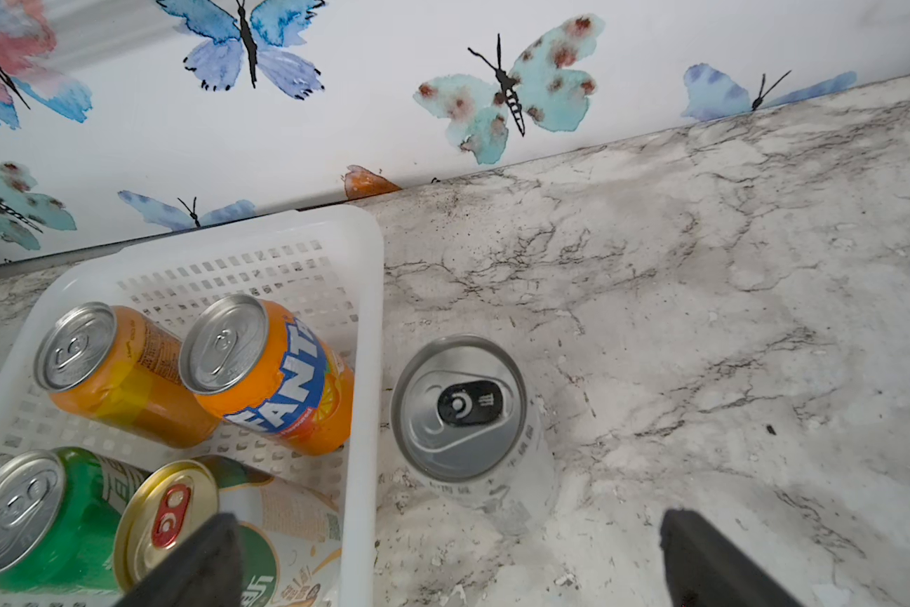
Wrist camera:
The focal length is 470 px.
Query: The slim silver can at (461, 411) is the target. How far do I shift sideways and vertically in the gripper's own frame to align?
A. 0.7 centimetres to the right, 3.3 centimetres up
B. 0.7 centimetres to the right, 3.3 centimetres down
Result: B
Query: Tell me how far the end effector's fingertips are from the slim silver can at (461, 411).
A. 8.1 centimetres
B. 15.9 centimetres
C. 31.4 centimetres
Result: A
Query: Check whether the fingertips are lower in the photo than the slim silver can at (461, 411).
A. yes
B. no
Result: A
